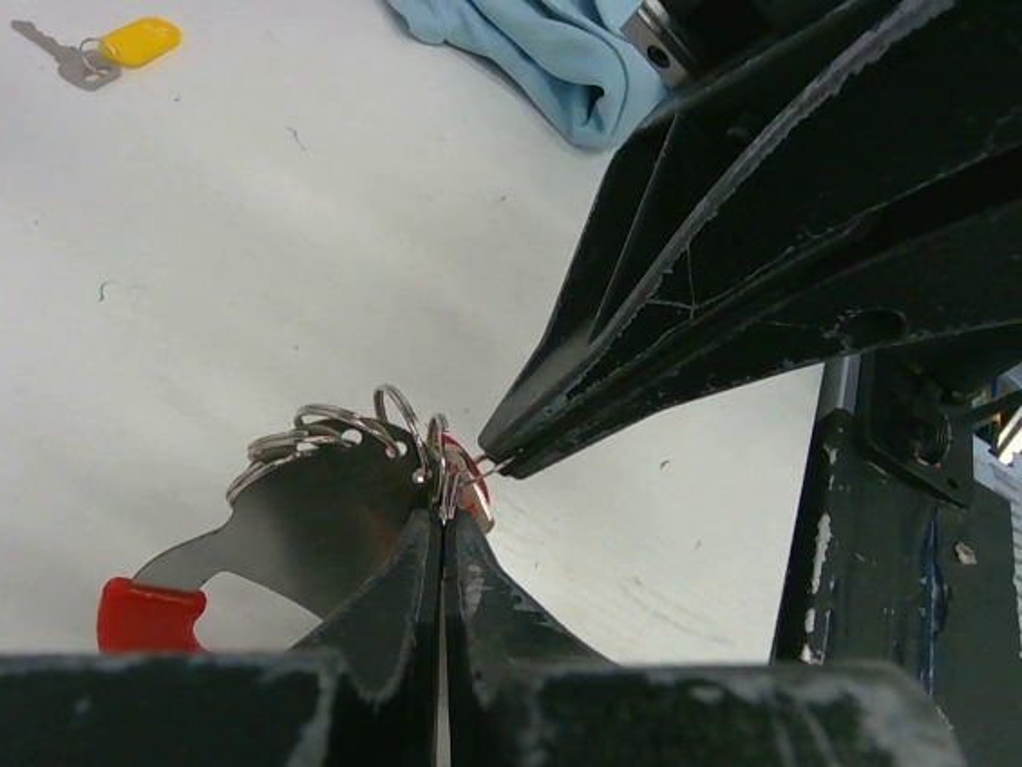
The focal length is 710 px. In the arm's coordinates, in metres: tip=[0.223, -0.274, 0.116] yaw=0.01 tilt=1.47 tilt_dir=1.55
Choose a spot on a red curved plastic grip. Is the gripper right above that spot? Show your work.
Red curved plastic grip: pixel (140, 615)
Spot straight below the gripper: (354, 658)
Offset right in the picture ≈ -0.057 m
Offset up in the picture ≈ -0.019 m, after correcting for the viewing angle (in raw pixels, the point is above the landing spot)
Picture right, in the arm's axes = (cos(yaw), sin(yaw)) = (cos(0.01), sin(0.01)) = (1.000, 0.010)
Picture up, in the arm's axes = (-sin(yaw), cos(yaw)) = (-0.010, 1.000)
Move = offset right * picture right + offset up * picture up = -0.057 * (1.000, 0.010) + (-0.019) * (-0.010, 1.000) = (-0.057, -0.020) m
New position = tip + move = (0.223, -0.274) + (-0.057, -0.020) = (0.166, -0.294) m
Length of the move = sqrt((-0.057)^2 + (-0.020)^2) = 0.060 m
Lined up (within 0.02 m)? 0.060 >= 0.02, so no
